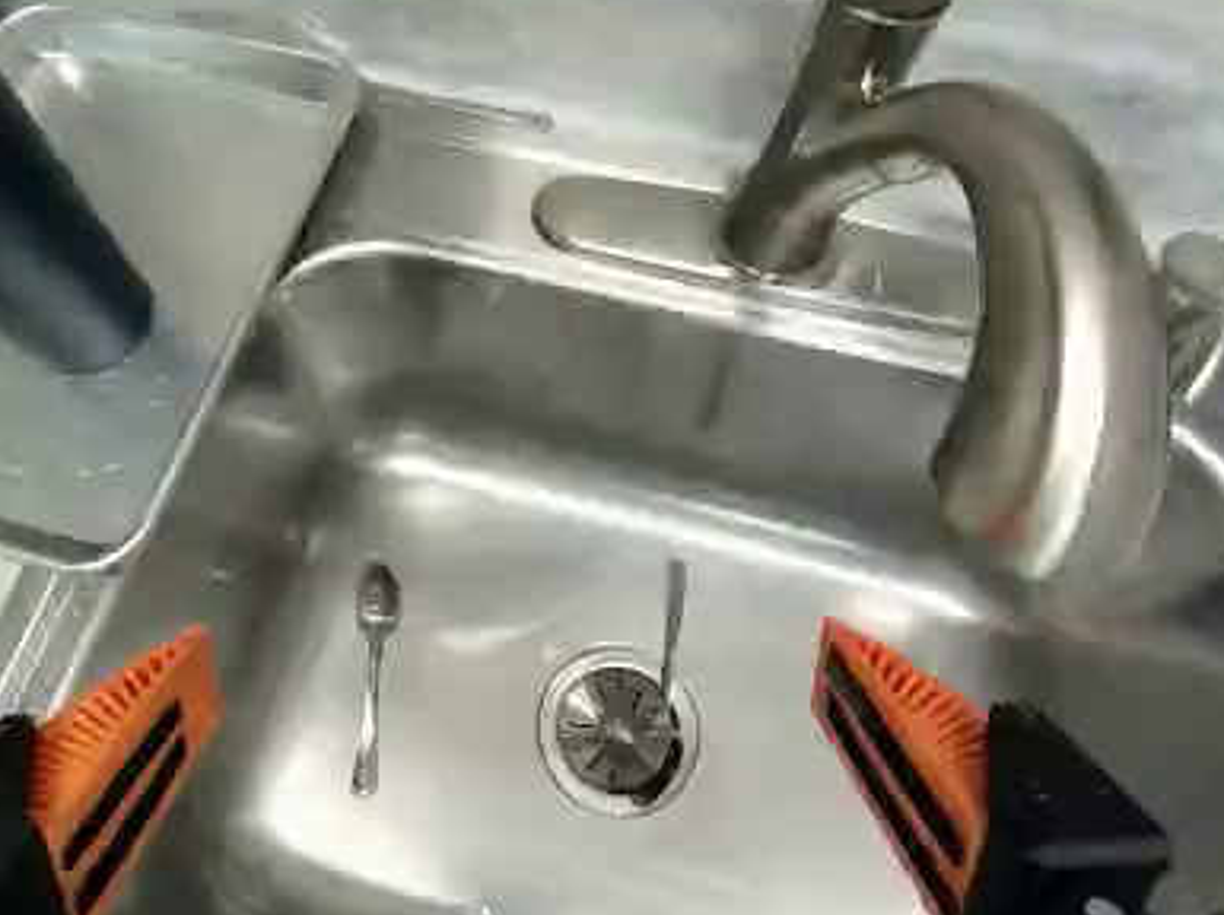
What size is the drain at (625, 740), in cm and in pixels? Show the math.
Actual size ≈ 10.9 cm
Endpoints: (547, 683), (681, 781)
Size in the image = sqrt((681 - 547)^2 + (781 - 683)^2) = 166 px
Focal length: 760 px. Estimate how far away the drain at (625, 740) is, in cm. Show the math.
Distance from the camera = focal length * actual size / size in the image = 760 * 10.9 / 166 = 49.9 cm
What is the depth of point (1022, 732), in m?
0.124
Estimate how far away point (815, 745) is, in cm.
51.1
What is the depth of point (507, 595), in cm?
55.4
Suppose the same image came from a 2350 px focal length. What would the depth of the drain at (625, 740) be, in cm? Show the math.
Distance from the camera = focal length * actual size / size in the image = 2350 * 10.9 / 166 = 154.3 cm
